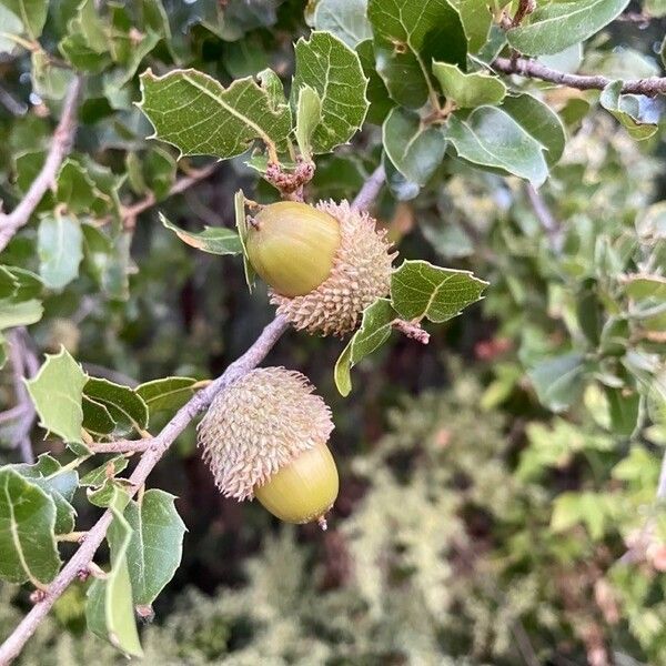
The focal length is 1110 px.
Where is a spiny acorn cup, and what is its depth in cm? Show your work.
Position in the image: (272, 444)
Opposite edges: (236, 381), (324, 527)
Size in pixels = sqrt((324 - 236)**2 + (527 - 381)**2) = 170 px
Actual size ~ 3.3 cm
Depth = focal length * actual size / size in pixels = 1110 * 3.3 / 170 = 21.5 cm
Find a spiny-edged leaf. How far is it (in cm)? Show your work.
Position in the image: (114, 588)
Opposite edges: (114, 644), (117, 486)
Size in pixels = sqrt((117 - 114)**2 + (644 - 486)**2) = 158 px
Actual size ~ 2.5 cm
Depth = focal length * actual size / size in pixels = 1110 * 2.5 / 158 = 17.6 cm
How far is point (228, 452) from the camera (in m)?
0.216
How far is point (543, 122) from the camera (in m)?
0.234
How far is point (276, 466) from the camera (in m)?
0.212
